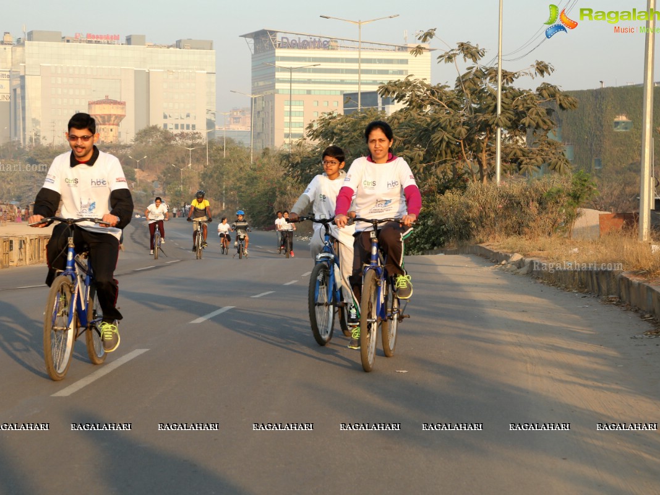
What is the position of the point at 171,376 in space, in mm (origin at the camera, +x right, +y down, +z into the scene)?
(-1279, 1037, 7159)

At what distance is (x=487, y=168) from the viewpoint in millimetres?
36849

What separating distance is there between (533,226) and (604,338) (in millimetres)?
15717

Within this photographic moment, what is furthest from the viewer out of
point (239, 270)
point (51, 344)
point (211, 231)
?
point (211, 231)

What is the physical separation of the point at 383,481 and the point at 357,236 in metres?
3.43

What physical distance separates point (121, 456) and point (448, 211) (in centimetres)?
2593

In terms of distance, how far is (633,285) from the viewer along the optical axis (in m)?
11.2

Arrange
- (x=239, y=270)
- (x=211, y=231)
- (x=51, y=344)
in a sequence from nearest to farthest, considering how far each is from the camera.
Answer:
(x=51, y=344), (x=239, y=270), (x=211, y=231)

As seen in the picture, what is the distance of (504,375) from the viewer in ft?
24.4

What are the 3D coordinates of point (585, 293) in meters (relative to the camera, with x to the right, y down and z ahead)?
(3.87, 0.70, 13.55)

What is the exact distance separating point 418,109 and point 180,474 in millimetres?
33294

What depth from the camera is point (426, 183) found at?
36.5 metres

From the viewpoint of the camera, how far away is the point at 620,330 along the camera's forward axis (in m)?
9.82

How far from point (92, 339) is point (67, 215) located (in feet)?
3.45

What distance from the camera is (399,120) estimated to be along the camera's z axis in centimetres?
3741

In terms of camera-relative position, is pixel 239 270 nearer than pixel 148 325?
No

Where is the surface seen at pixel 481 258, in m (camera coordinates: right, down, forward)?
(3.97, 0.30, 23.40)

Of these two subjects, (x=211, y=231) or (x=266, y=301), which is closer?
(x=266, y=301)

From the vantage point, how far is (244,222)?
3027 centimetres

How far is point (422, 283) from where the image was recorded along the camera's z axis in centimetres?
1593

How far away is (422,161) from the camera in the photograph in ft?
117

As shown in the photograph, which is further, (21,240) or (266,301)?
(21,240)

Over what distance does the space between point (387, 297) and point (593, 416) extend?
2.30m
